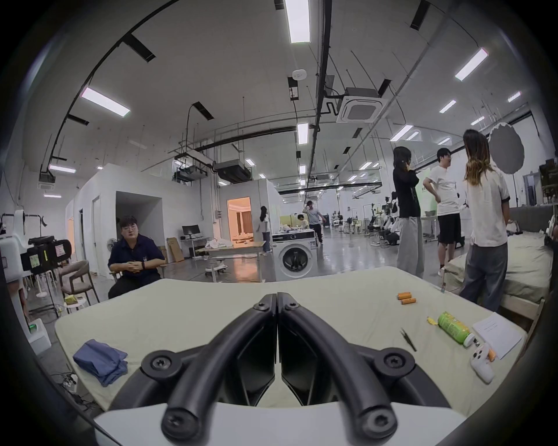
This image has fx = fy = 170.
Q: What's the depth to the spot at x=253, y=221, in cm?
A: 727.2 cm
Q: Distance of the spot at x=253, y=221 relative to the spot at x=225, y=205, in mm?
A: 1562 mm
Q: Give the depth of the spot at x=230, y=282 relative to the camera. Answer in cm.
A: 289.7 cm
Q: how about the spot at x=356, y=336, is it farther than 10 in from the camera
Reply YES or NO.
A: YES
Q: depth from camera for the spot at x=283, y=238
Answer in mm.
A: 2230 mm
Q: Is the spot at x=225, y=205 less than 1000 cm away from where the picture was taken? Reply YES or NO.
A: YES
